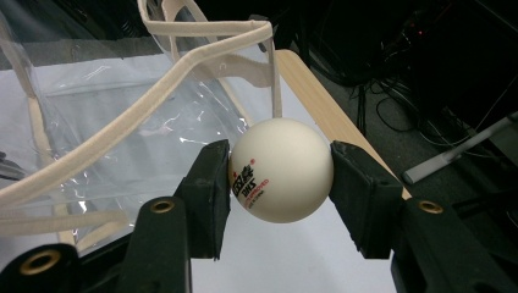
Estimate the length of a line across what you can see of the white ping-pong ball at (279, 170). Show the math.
Actual size ≈ 3.5 cm
Edges: (230, 170), (332, 170)
Apparent size = 332 - 230 = 102 px
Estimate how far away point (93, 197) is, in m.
0.279
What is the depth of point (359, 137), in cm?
47.7
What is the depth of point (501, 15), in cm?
75.4
